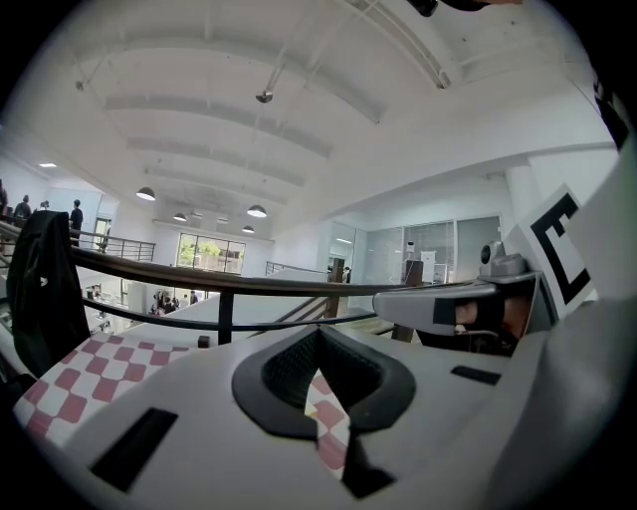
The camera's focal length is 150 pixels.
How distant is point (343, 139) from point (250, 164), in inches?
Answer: 94.1
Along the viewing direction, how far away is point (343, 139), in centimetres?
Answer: 257.3
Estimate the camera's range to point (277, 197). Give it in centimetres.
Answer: 473.8
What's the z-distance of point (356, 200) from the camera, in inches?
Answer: 89.4
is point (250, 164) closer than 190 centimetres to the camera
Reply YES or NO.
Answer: NO.
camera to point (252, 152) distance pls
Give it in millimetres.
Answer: 3018
